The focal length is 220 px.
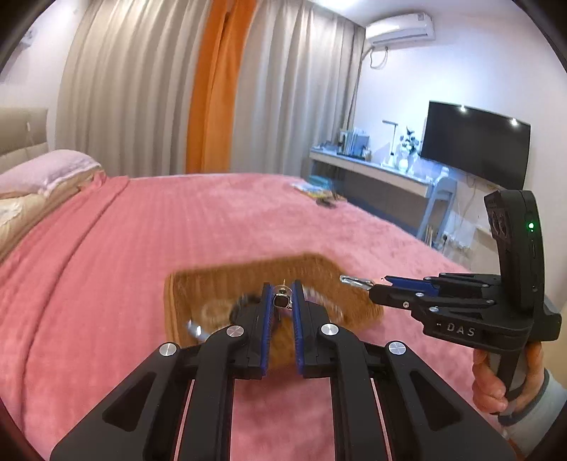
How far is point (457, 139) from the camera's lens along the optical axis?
3.810 feet

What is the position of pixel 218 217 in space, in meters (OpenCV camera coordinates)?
(-0.204, -0.054, 0.666)

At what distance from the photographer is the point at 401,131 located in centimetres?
169.3

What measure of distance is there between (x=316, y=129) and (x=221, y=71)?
1.158 metres

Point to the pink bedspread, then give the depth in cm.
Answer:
(141, 248), 44.3 cm

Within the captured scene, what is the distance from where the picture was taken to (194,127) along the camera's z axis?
1630 mm

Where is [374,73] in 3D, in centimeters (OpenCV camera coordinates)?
(102.2, -180.7, 178.9)

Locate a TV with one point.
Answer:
[475,143]

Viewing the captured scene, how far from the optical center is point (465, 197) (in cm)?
125.1

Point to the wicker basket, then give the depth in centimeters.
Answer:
[247,277], 35.4 centimeters

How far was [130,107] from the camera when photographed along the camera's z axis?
126.6 cm

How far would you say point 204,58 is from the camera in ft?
4.441

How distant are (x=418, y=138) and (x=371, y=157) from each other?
61.5 centimetres

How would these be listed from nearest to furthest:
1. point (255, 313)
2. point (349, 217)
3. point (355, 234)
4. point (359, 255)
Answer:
point (255, 313)
point (359, 255)
point (355, 234)
point (349, 217)

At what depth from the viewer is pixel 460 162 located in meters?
1.191

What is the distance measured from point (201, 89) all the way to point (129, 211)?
1.474 m

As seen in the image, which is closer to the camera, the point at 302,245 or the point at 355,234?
the point at 302,245

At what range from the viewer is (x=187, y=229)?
0.569 metres

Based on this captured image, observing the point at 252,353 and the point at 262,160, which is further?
the point at 262,160

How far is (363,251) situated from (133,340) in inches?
22.30
